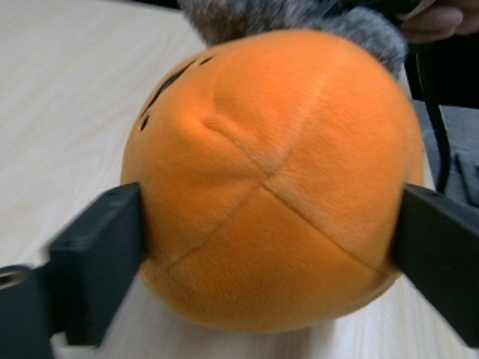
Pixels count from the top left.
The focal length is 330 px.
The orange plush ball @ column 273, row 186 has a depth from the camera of 8.3 cm.
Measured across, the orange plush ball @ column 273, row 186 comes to 7.8 cm.
